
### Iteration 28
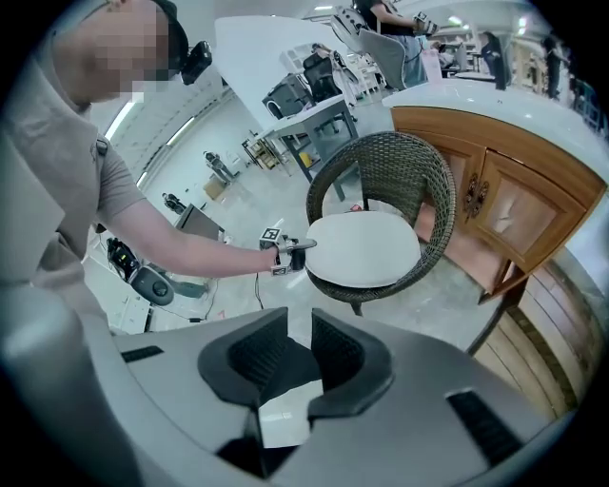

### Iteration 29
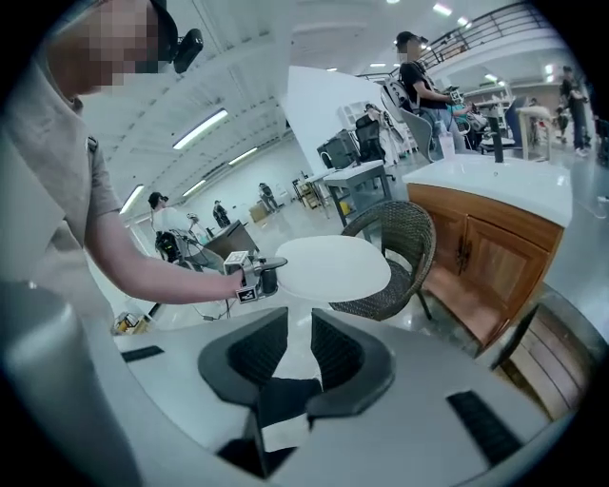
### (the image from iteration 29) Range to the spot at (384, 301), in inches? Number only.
21.4

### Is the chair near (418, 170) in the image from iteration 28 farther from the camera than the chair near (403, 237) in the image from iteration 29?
Nope

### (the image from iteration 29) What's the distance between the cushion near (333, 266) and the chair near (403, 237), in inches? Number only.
16.3

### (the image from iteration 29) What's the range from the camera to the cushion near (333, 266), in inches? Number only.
17.7

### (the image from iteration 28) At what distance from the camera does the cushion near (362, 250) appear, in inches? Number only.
19.7

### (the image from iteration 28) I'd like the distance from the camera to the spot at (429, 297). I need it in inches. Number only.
23.1

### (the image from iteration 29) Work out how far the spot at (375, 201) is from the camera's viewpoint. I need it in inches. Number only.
51.2

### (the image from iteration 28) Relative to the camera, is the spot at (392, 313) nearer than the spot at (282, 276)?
Yep

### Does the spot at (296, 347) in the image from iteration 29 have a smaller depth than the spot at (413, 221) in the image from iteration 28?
Nope

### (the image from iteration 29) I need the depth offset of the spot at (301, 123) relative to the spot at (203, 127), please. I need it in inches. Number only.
37.1

